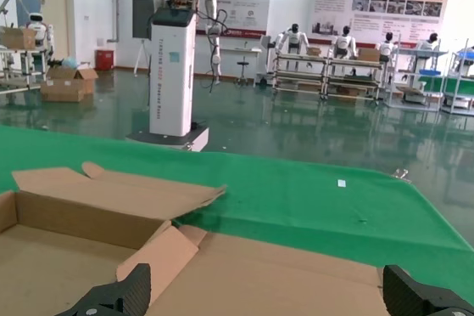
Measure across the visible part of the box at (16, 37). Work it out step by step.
True size ≈ 27.7 cm
Opposite edges: (16, 48), (17, 28)
Size in pixels = √((17 - 16)² + (48 - 28)²) = 20 px
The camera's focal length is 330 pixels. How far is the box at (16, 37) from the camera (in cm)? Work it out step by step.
Distance from the camera = focal length · true size / size in pixels = 330 · 27.7 / 20 = 457.1 cm
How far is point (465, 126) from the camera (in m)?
4.85
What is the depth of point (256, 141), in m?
3.52
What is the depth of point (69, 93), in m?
4.70
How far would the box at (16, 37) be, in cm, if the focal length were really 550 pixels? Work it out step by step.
Distance from the camera = focal length · true size / size in pixels = 550 · 27.7 / 20 = 761.8 cm
